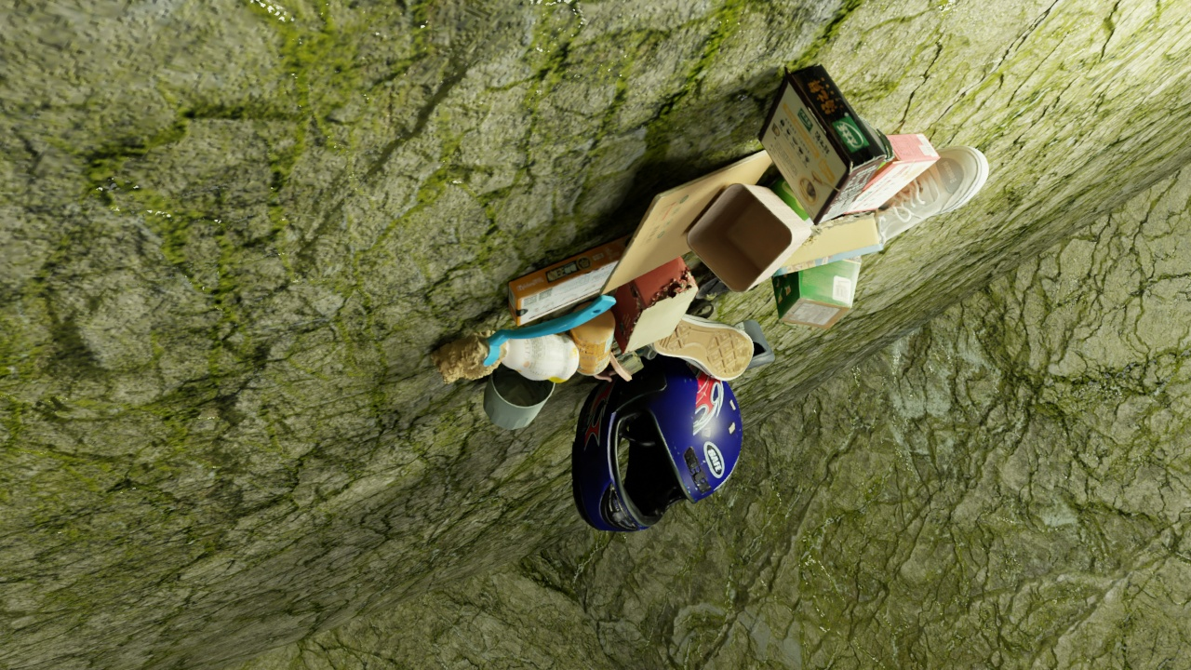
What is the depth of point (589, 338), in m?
1.103
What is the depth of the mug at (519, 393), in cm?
114.4
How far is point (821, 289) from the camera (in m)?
1.181
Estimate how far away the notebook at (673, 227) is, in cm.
90.4
